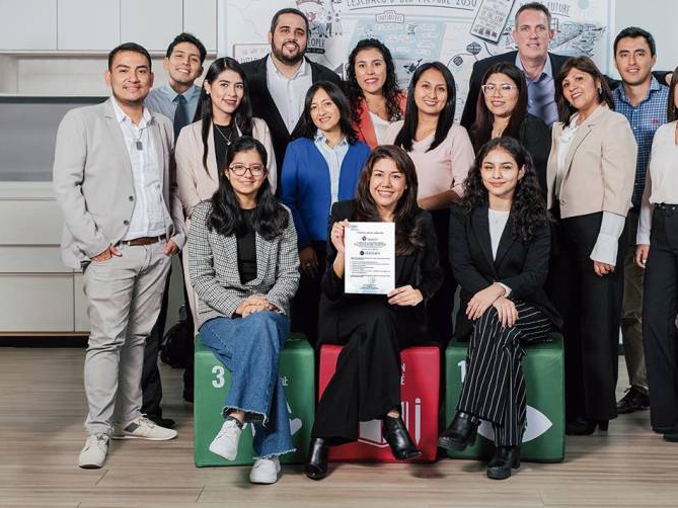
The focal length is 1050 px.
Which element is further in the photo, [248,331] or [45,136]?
[45,136]

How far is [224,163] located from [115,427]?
1.11m

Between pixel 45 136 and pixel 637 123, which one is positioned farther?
pixel 45 136

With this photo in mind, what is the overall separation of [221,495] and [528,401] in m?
1.14

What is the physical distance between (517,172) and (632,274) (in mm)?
1189

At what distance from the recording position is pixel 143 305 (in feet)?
13.1

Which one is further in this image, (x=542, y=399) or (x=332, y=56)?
(x=332, y=56)

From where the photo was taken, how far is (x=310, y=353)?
12.2 ft

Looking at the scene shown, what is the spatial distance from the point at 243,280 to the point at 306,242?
52cm

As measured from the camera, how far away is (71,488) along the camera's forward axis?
11.4 ft

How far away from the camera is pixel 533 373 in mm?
3724

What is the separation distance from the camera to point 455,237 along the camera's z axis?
3866mm

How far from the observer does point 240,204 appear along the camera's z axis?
3.82m

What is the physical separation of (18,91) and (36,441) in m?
3.24

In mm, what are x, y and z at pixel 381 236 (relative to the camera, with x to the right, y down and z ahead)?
(145, -60, 3565)

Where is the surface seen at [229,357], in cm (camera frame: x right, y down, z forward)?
(-38, 36, 365)

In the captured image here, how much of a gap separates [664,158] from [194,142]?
72.0 inches

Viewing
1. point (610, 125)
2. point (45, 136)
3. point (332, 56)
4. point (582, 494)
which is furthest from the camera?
point (45, 136)

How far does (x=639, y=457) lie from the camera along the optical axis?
3.80 meters

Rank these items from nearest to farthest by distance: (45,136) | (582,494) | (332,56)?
1. (582,494)
2. (332,56)
3. (45,136)

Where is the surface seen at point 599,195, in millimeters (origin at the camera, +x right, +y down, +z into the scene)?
(1004, -225, 4022)

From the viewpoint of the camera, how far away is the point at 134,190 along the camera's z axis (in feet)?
12.7

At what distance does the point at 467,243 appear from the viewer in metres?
3.85
